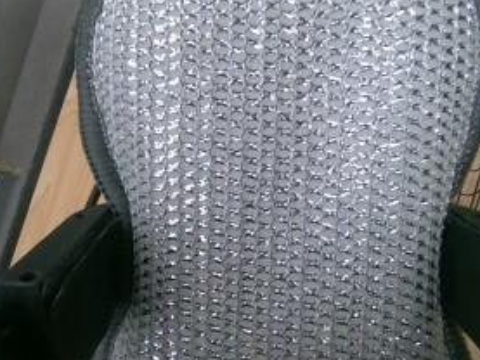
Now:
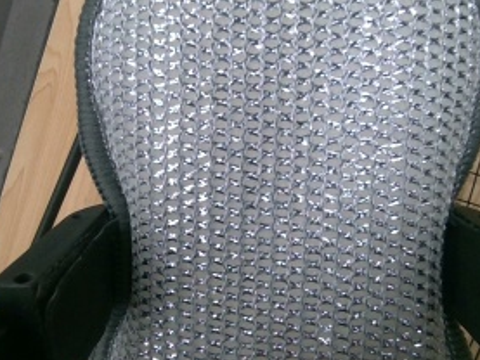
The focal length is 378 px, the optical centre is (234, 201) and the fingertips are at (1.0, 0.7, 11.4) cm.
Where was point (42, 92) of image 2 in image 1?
[68, 117]
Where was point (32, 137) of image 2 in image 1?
[56, 156]
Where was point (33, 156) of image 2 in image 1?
[57, 173]
